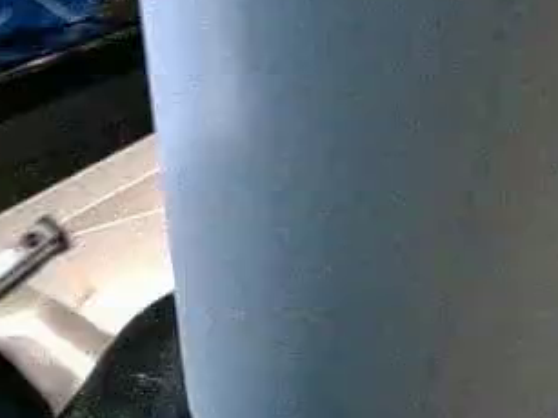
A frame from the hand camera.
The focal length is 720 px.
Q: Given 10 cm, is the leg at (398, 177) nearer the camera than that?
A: Yes
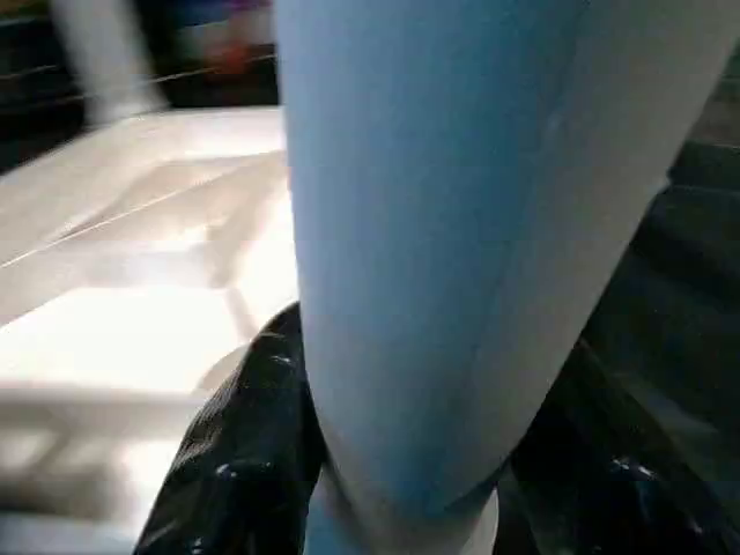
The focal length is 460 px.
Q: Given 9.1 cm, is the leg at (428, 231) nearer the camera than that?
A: Yes
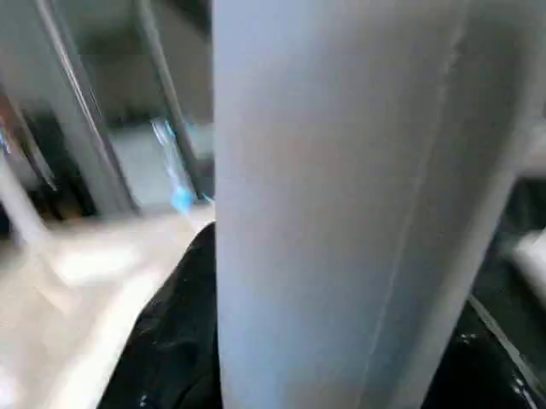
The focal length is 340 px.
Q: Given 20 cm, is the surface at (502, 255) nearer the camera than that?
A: No
